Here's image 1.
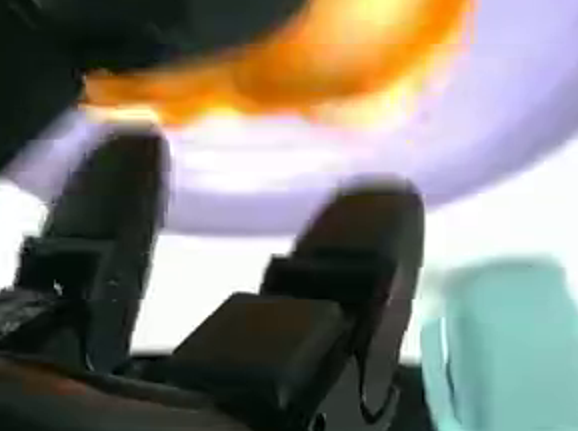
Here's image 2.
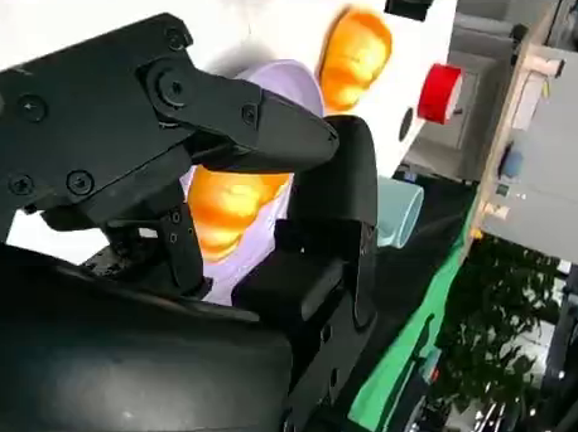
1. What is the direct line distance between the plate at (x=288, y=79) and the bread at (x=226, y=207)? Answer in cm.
12.5 cm
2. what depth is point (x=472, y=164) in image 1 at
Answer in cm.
26.2 cm
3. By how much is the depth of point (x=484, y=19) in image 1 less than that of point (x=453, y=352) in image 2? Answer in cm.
386.8 cm
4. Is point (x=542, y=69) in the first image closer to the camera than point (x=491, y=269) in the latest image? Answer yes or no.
yes
